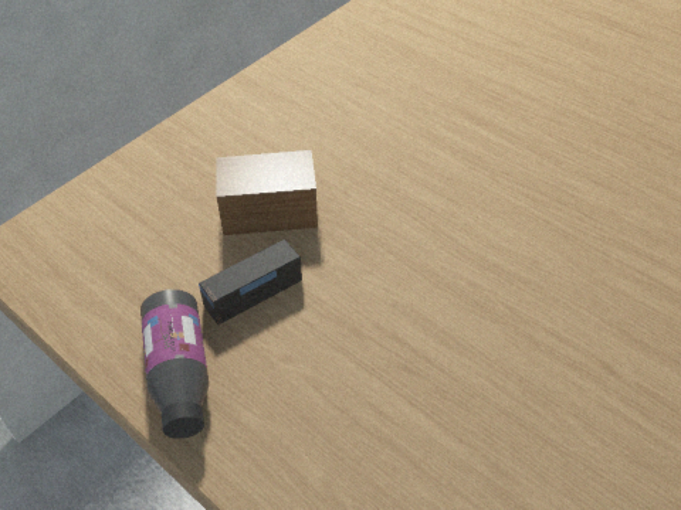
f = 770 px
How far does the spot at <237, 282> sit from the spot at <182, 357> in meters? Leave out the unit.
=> 0.09
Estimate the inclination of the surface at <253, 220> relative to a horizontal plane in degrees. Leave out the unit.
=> 90
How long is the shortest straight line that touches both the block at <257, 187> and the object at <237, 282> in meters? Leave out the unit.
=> 0.04
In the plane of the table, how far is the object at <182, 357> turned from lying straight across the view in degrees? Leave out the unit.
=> 76
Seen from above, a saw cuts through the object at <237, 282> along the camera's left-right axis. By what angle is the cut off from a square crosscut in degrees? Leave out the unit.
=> 55
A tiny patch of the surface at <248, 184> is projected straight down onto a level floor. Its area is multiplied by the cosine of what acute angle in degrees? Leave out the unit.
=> 0
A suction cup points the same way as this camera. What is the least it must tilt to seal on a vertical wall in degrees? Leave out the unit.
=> 49
